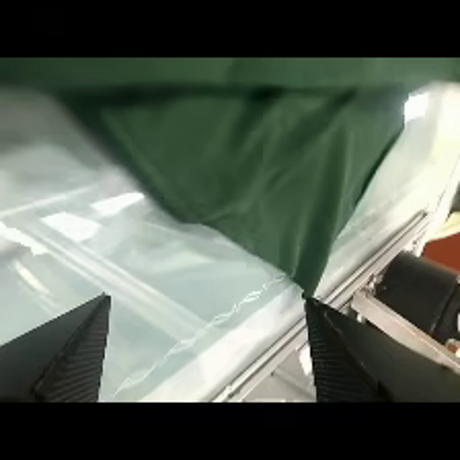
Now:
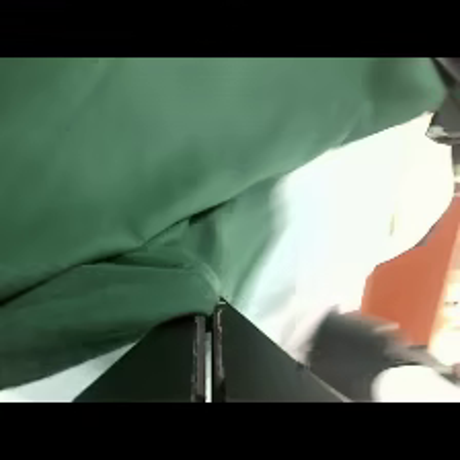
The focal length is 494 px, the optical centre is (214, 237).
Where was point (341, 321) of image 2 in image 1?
[410, 263]
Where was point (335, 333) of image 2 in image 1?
[403, 272]
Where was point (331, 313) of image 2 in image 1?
[400, 255]
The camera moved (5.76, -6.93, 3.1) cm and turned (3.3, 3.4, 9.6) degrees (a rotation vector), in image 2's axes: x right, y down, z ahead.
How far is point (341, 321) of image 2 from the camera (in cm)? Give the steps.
Match in image 1: (410, 263)
Lens distortion: small
With the camera's turn undone = (410, 263) rotated by (-3.3, -3.4, -9.6) degrees = (381, 261)
Disparity in y = 261 − 321 = -60 px
Pixels from centre = 261 − 237 = 24 px
Depth = (focal length × move down − pixels from centre × move ahead) / disparity = (494 × (-6.93) − 24 × 3.1) / (-60) = (-3423.42 − 74.4) / (-60) = -3497.82 / (-60) = 58.3 cm
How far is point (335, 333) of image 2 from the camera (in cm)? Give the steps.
Match in image 1: (403, 272)
Lens distortion: small
With the camera's turn undone = (403, 272) rotated by (-3.3, -3.4, -9.6) degrees = (376, 270)
Disparity in y = 270 − 333 = -63 px
Pixels from centre = 270 − 237 = 33 px
Depth = (focal length × move down − pixels from centre × move ahead) / disparity = (494 × (-6.93) − 33 × 3.1) / (-63) = (-3423.42 − 102.3) / (-63) = -3525.72 / (-63) = 56.0 cm
